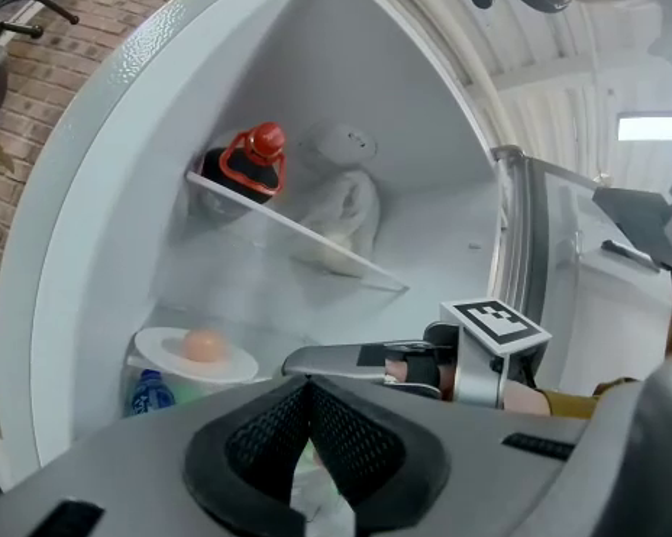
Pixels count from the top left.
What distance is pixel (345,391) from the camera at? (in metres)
0.088 metres

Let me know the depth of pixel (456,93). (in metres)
0.232 metres

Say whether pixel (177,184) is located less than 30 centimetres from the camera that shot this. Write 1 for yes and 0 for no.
1

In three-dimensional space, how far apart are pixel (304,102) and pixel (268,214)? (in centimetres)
21.9 centimetres

